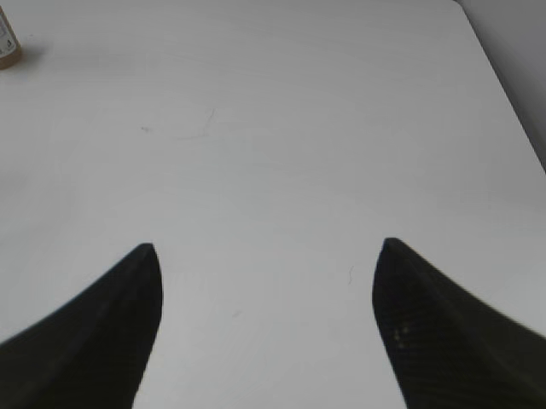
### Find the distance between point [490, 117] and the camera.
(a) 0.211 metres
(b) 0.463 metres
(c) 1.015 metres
(b)

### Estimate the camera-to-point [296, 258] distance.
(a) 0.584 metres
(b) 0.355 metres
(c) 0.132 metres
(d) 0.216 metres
(b)

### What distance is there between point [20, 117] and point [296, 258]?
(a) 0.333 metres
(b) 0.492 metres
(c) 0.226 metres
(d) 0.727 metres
(a)

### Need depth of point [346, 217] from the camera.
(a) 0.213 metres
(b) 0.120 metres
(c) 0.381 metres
(c)

